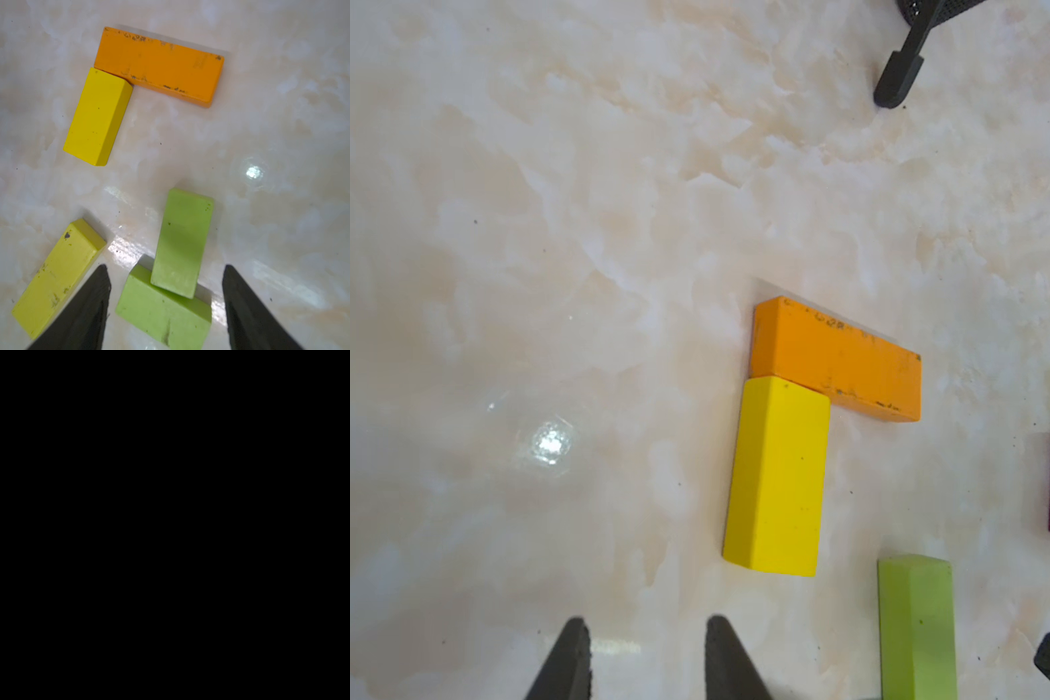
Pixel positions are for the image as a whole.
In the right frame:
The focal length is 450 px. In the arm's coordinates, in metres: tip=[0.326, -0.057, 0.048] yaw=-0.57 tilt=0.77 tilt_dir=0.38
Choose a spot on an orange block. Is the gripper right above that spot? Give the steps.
Orange block: at (835, 356)
Going straight down, the gripper lands at: (583, 596)
Gap right in the picture ≈ 0.093 m
Gap up in the picture ≈ 0.072 m
Picture right, in the arm's axes = (cos(yaw), sin(yaw)) = (cos(-0.57), sin(-0.57)) = (0.842, -0.540)
Picture up, in the arm's axes = (-sin(yaw), cos(yaw)) = (0.540, 0.842)
Move = gap right × picture right + gap up × picture up = 0.093 × (0.842, -0.540) + 0.072 × (0.540, 0.842) = (0.117, 0.010) m
Goal = tip + move = (0.326, -0.057) + (0.117, 0.010) = (0.443, -0.047) m
Distance to move = √(0.117² + 0.010²) = 0.117 m
Lined up (within 0.02 m)? 0.117 ≥ 0.02, so no
